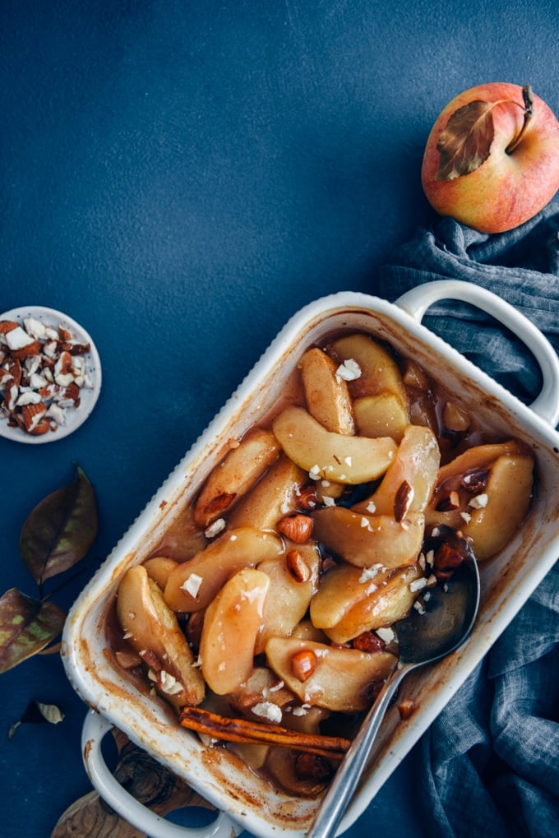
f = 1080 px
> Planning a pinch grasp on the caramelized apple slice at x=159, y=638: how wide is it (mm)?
24 millimetres
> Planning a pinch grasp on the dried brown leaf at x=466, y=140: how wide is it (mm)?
26 millimetres
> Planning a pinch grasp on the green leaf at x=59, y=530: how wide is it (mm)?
36 millimetres
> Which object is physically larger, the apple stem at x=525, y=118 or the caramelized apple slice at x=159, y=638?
the caramelized apple slice
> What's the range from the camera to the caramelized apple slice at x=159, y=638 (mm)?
521 millimetres
